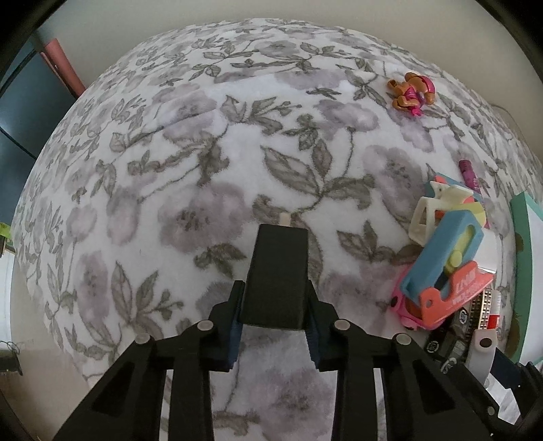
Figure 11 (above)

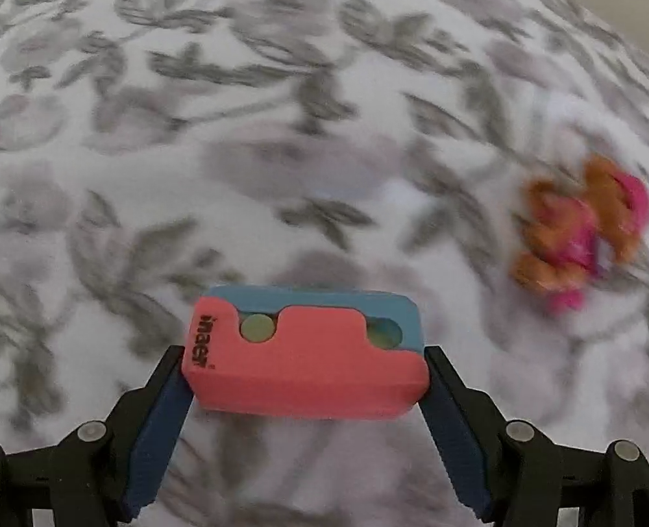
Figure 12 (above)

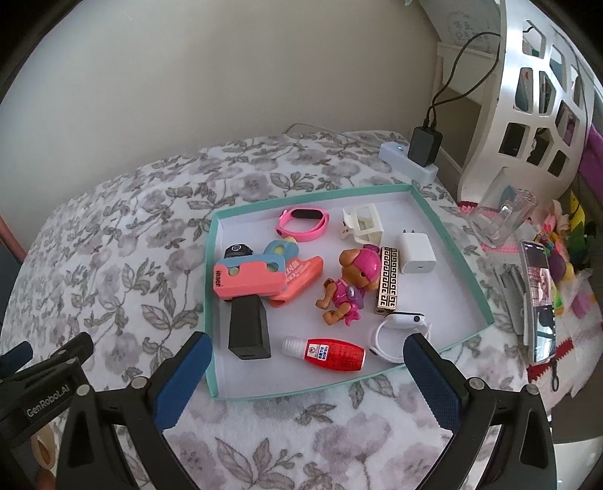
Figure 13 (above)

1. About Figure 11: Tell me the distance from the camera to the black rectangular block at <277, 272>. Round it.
10 cm
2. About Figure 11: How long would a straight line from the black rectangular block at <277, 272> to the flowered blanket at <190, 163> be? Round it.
13 cm
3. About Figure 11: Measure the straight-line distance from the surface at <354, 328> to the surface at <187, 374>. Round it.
6 cm
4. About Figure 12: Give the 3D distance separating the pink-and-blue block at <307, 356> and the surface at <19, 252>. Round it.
14 cm
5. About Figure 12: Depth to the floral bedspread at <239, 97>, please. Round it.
18 cm
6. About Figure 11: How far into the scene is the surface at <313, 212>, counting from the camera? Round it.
15 cm
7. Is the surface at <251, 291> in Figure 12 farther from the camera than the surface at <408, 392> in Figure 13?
no
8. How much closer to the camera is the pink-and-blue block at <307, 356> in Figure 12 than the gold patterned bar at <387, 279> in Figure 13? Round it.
13 cm
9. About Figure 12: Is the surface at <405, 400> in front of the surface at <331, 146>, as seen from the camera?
yes
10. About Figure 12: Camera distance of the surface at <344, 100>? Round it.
18 cm
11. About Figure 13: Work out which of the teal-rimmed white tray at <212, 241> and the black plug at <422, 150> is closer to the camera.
the teal-rimmed white tray
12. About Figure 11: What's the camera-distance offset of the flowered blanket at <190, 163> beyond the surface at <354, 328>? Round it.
9 cm
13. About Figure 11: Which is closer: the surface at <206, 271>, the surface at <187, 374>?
the surface at <187, 374>
